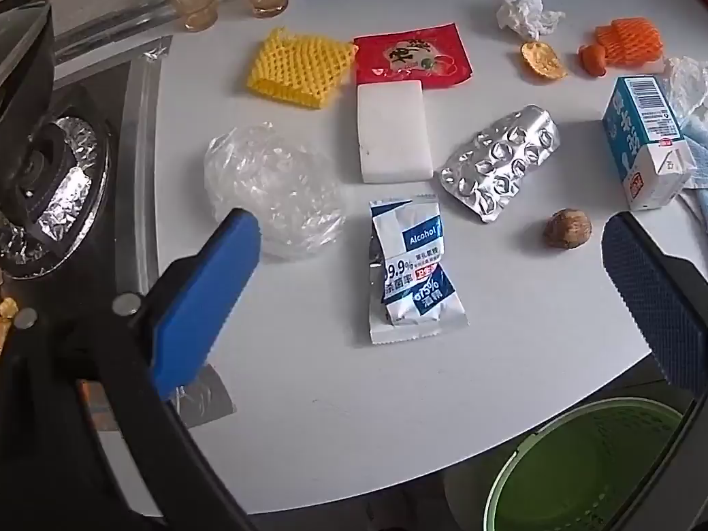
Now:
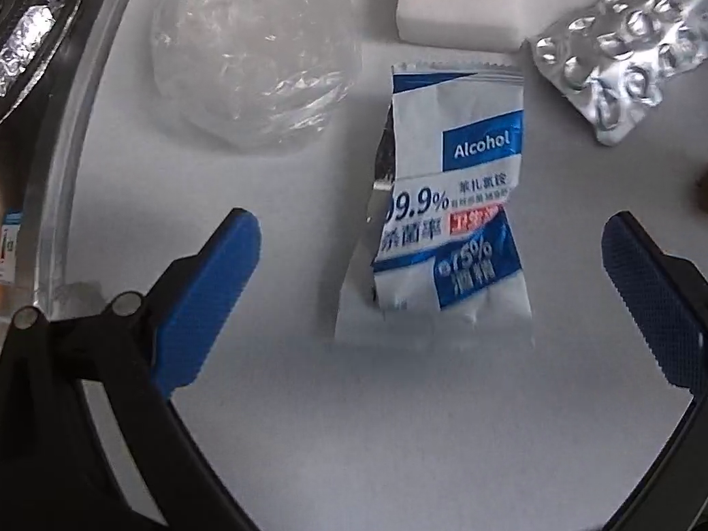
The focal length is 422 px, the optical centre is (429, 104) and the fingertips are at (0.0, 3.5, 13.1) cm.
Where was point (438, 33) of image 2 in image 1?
[386, 177]
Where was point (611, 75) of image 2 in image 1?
[485, 184]
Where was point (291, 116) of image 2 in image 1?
[319, 237]
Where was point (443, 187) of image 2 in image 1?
[409, 259]
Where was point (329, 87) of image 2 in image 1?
[336, 218]
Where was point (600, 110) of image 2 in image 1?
[481, 205]
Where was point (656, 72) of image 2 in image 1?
[512, 176]
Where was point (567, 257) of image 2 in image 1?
[476, 282]
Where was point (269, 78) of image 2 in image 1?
[299, 218]
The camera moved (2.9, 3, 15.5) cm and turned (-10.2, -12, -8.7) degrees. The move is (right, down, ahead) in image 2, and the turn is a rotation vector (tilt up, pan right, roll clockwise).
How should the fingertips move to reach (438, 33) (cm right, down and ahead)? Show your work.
In image 1: (386, 177)
Lens distortion: small
With the camera's turn undone = (386, 177) rotated by (10.2, 12, 8.7) degrees = (470, 101)
Parallax in y = 101 - 33 = 68 px
Pixels from centre = 101 - 104 = -3 px
Depth = (focal length × move down - pixels from centre × move ahead) / parallax = (422 × 3 - (-3) × 15.5) / 68 = (1266 - (-46.5)) / 68 = 1312.5 / 68 = 19.3 cm
Right of the camera = (x - centre x) × depth / focal length = (438 - 429) × 19.3 / 422 = 0.4 cm
Down from the camera = (y - centre y) × depth / focal length = (33 - 104) × 19.3 / 422 = -3.2 cm
Offset = (right, down, depth) - fingertips = (0.4, -3.2, 19.3) - (0.0, 3.5, 13.1) = (0.4, -6.7, 6.2) cm
Between the fingers? no
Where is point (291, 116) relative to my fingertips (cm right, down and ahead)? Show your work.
In image 1: (319, 237)
Lens distortion: too large to triangulate
Depth by eye ≈ 16.9 cm
Right of the camera ≈ -5.8 cm
Down from the camera ≈ 0.5 cm
Offset = (right, down, depth) - fingertips = (-5.8, 0.5, 16.9) - (0.0, 3.5, 13.1) = (-5.8, -3.0, 3.8) cm
Between the fingers? no
